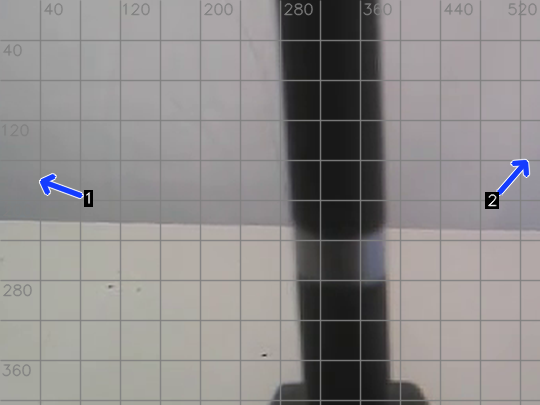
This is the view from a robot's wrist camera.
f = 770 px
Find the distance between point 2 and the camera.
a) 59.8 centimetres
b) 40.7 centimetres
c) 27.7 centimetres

a

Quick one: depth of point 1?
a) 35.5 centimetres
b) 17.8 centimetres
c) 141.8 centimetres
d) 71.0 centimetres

d

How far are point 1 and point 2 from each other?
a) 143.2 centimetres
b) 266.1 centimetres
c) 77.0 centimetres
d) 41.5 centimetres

d

